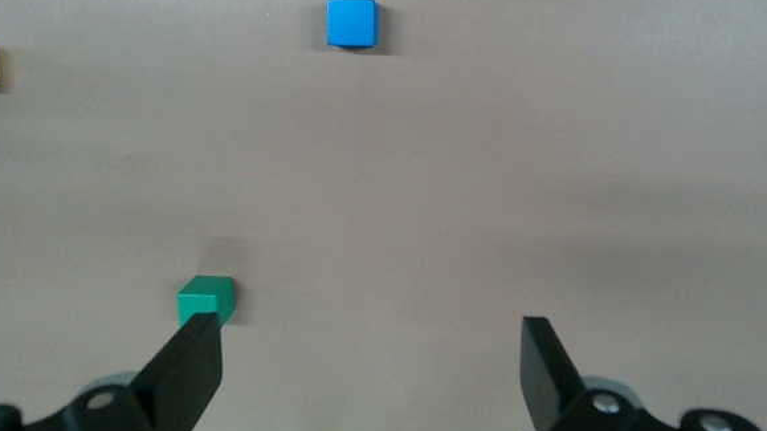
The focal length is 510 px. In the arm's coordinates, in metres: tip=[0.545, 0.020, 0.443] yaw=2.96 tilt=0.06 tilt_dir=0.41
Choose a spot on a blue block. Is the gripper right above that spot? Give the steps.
Blue block: pixel (351, 15)
Where the gripper would land: (417, 135)
Gap right in the image: about -0.065 m
Gap up in the image: about 0.134 m
Image right, in the arm's axes = (cos(yaw), sin(yaw)) = (cos(2.96), sin(2.96)) = (-0.984, 0.181)
Image up, in the arm's axes = (-sin(yaw), cos(yaw)) = (-0.181, -0.984)
Move = gap right * image right + gap up * image up = -0.065 * (-0.984, 0.181) + 0.134 * (-0.181, -0.984) = (0.040, -0.144) m
Goal = tip + move = (0.545, 0.020) + (0.040, -0.144) = (0.585, -0.124) m
Distance to move = sqrt(0.040^2 + (-0.144)^2) = 0.149 m
Lined up (within 0.02 m)? 0.149 >= 0.02, so no
